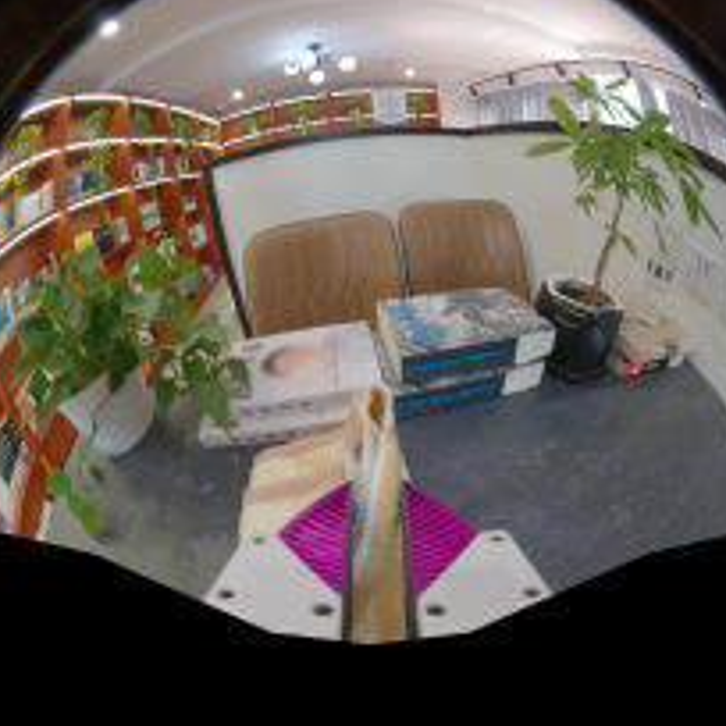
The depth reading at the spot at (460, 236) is 86.9 centimeters.
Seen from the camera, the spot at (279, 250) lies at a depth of 76.2 centimeters.
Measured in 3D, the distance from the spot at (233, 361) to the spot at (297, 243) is 49.7 centimeters.
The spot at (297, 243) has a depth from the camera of 76.4 centimeters.
